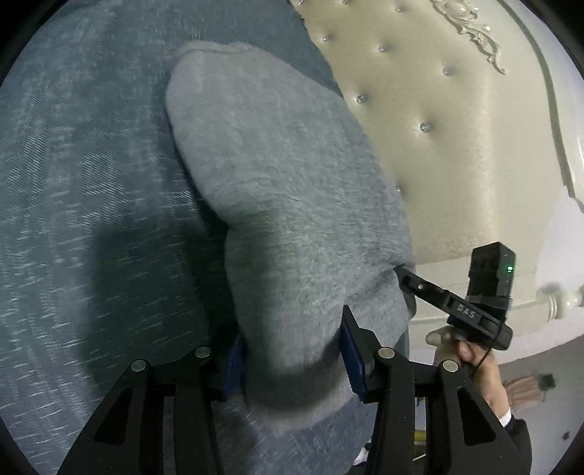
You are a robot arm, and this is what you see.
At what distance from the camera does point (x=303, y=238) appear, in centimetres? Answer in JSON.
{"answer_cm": 9.7}
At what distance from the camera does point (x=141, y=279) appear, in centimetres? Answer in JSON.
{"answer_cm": 8.7}
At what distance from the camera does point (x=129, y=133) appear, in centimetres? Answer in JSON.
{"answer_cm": 8.4}
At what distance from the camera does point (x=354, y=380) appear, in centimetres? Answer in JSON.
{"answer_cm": 7.2}
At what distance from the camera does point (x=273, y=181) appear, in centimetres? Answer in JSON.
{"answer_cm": 10.9}
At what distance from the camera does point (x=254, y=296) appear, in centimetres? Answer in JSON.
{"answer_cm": 8.6}
